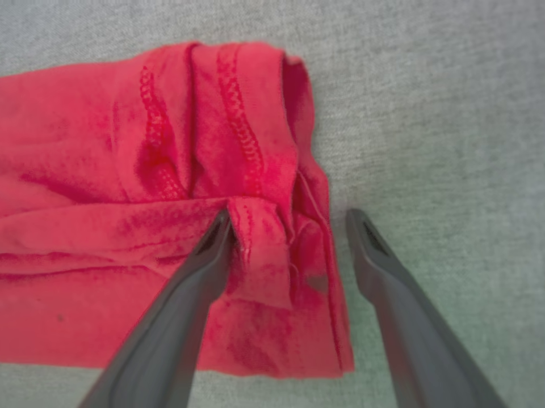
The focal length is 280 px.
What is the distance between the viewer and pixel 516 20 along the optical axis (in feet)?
0.257

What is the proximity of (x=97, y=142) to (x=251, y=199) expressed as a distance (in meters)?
0.067

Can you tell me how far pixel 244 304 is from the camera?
103mm

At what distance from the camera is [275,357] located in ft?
0.329

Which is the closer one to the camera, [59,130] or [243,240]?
[243,240]

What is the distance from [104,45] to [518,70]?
15.1 centimetres

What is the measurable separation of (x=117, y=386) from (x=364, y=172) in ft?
0.279

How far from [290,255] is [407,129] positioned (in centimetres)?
5.6

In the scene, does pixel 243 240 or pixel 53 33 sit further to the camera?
pixel 53 33

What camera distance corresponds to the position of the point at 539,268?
3.18 inches

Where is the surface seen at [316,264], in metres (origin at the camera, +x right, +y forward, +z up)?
(0.015, 0.093, -0.020)

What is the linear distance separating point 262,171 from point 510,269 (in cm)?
8.7

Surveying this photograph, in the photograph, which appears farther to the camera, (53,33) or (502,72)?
(53,33)

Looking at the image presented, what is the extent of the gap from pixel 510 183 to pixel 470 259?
2.7 centimetres

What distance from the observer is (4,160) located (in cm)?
11.2

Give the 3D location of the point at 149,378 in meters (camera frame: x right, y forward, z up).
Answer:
(-0.025, 0.056, -0.035)

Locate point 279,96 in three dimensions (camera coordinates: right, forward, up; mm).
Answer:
(2, 84, 33)

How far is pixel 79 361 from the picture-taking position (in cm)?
12.5

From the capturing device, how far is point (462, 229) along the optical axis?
0.280ft

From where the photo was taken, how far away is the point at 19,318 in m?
0.129

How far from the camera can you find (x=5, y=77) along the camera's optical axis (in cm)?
11.9
